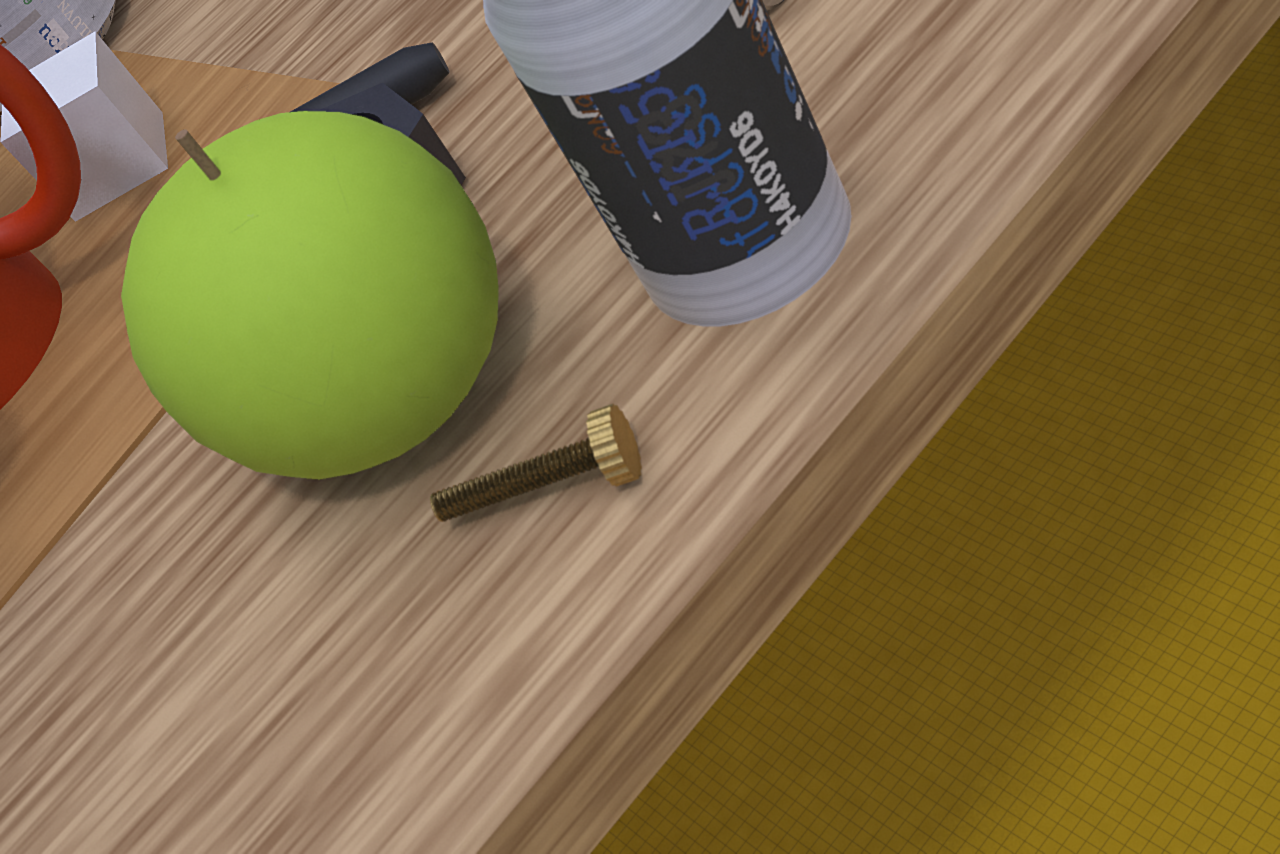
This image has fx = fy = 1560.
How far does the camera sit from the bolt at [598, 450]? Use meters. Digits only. 0.277
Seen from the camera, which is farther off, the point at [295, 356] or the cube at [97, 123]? cube at [97, 123]
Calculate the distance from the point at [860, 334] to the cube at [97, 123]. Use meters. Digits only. 0.231
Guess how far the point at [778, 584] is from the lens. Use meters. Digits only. 0.282
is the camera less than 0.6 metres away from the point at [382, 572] yes
